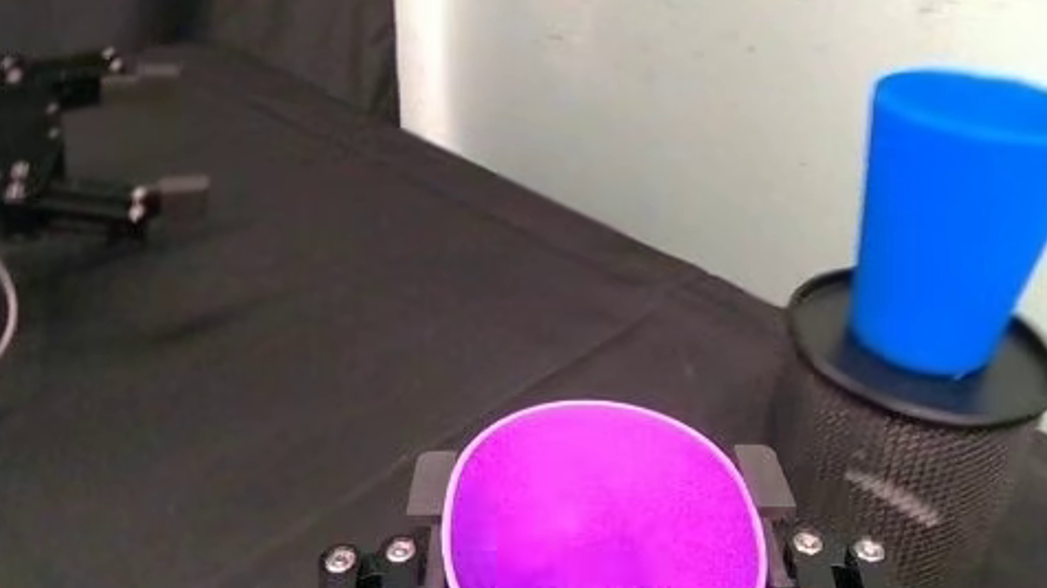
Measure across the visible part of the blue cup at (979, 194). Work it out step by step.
Actual size ≈ 9.4 cm
Edge pixels: (959, 374), (992, 78)
Size in pixels = sqrt((992 - 959)^2 + (374 - 78)^2) = 298 px
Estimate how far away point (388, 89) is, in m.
1.012
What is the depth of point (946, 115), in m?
0.281
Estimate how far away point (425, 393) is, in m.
0.396
